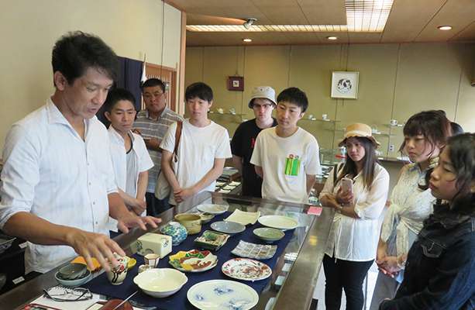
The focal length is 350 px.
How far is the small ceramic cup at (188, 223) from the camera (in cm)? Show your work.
Edge pixels: (174, 219), (201, 219)
True size ≈ 11.5 cm
Size in pixels = 201 − 174 = 27 px
Depth = focal length × true size / size in pixels = 350 × 11.5 / 27 = 149.1 cm
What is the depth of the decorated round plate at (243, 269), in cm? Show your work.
Edge pixels: (221, 267), (272, 272)
True size ≈ 17.0 cm
Size in pixels = √((272 − 221)² + (272 − 267)²) = 51 px
Depth = focal length × true size / size in pixels = 350 × 17.0 / 51 = 116.7 cm
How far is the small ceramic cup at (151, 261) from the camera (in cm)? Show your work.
Edge pixels: (144, 258), (159, 258)
True size ≈ 5.2 cm
Size in pixels = 159 − 144 = 15 px
Depth = focal length × true size / size in pixels = 350 × 5.2 / 15 = 121.3 cm
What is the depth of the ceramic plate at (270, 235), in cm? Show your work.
Edge pixels: (252, 231), (284, 236)
True size ≈ 13.5 cm
Size in pixels = √((284 − 252)² + (236 − 231)²) = 32 px
Depth = focal length × true size / size in pixels = 350 × 13.5 / 32 = 147.7 cm
